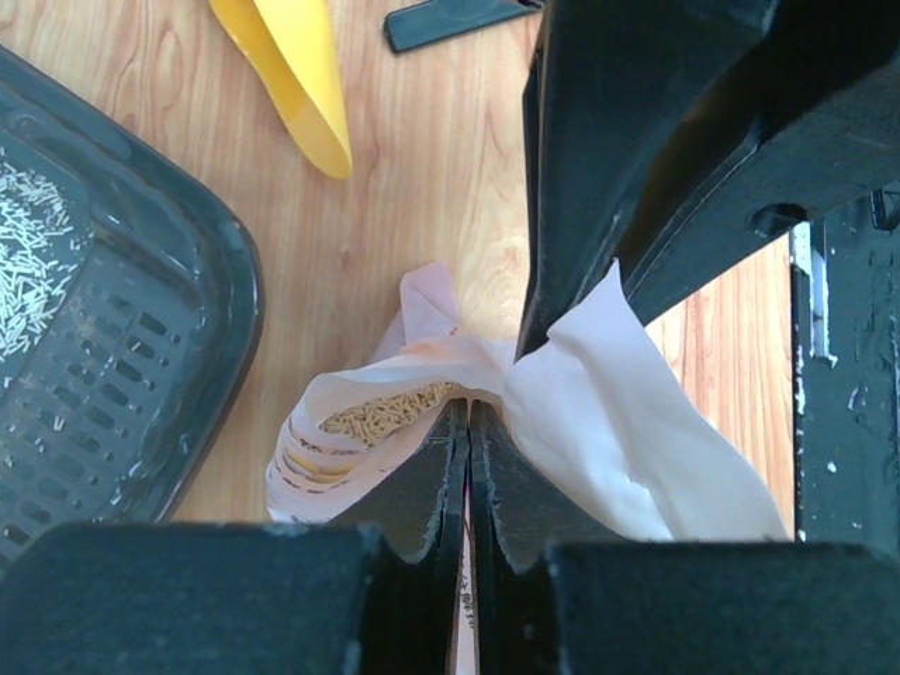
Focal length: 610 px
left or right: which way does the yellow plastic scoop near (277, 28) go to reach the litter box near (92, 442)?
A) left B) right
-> A
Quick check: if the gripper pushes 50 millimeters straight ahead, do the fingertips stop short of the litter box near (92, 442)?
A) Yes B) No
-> B
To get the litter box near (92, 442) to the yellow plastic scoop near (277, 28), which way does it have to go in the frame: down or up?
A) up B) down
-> A
